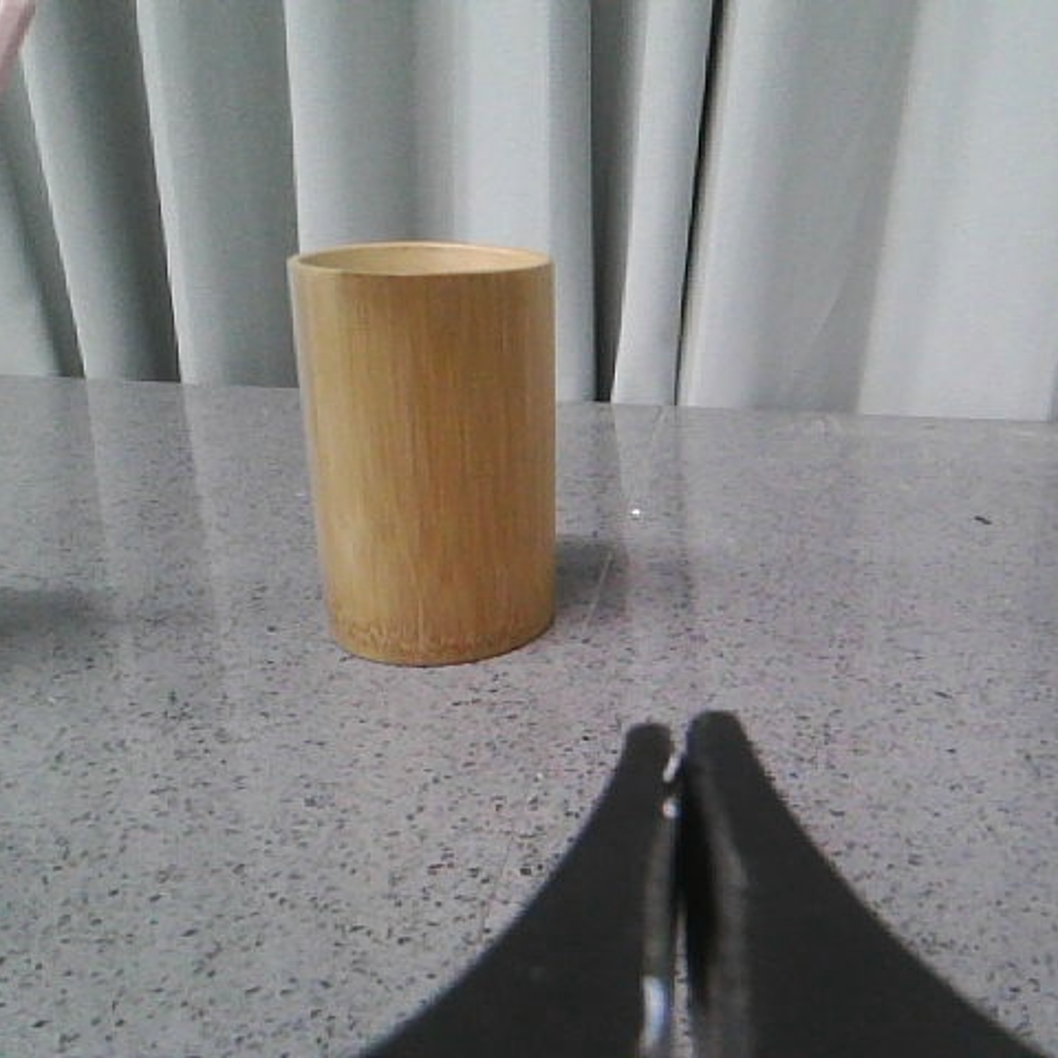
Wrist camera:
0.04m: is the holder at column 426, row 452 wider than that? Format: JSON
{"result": true}
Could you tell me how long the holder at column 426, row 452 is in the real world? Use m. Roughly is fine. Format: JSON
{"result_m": 0.15}
